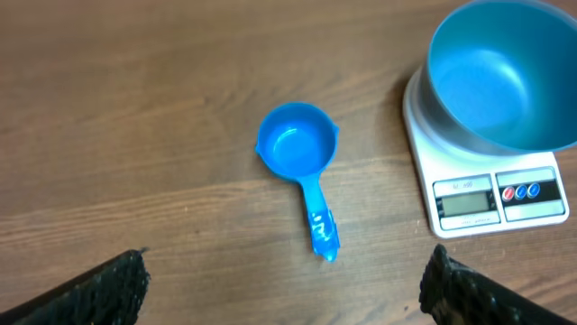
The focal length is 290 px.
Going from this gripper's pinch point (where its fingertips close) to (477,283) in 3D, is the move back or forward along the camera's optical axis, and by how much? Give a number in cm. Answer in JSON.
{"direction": "back", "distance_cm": 2.4}

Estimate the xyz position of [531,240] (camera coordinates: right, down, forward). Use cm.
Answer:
(27.4, 8.8, 32.9)

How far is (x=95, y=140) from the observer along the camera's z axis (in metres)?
0.37

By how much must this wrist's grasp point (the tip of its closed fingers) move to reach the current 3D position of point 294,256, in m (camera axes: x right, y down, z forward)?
(0.006, 0.072, 0.234)

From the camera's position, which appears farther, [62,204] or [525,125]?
[62,204]

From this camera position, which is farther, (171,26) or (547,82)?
(171,26)

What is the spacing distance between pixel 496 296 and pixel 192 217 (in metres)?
0.32

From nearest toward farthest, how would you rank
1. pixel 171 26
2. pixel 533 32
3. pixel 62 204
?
1. pixel 533 32
2. pixel 62 204
3. pixel 171 26

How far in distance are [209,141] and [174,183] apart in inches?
2.64

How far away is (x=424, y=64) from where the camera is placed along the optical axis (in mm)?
293

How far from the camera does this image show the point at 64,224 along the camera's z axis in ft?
1.13

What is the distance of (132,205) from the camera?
1.147ft

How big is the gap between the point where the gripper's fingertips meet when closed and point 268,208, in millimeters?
252

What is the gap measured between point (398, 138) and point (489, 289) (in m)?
0.32

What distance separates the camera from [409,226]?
33.6cm

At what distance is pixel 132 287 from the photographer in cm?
8.7

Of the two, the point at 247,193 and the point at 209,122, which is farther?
the point at 209,122

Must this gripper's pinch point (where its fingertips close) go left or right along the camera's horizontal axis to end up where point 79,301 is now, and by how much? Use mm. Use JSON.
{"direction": "left", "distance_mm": 47}

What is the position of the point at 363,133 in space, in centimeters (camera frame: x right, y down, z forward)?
(9.3, -3.8, 36.8)

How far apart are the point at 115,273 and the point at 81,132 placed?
38.0cm

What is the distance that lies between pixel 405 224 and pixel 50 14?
1.898ft

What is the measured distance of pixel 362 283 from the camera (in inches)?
12.61

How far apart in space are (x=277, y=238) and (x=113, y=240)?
0.19 metres

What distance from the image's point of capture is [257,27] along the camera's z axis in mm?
417

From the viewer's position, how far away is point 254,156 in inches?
14.30

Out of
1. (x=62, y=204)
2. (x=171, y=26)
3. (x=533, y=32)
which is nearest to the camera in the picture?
(x=533, y=32)

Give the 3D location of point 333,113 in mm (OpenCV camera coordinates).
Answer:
(56, -64, 377)
